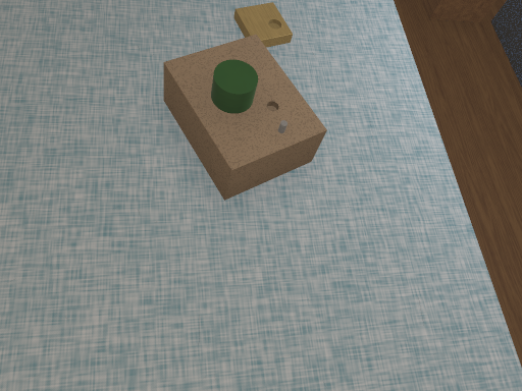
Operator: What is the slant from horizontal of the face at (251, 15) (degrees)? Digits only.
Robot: 0
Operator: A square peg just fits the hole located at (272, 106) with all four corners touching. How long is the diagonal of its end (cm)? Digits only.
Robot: 1.5
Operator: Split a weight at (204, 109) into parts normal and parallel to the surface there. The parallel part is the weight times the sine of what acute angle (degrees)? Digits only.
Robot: 0
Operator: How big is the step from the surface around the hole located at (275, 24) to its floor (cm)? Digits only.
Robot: 0.7
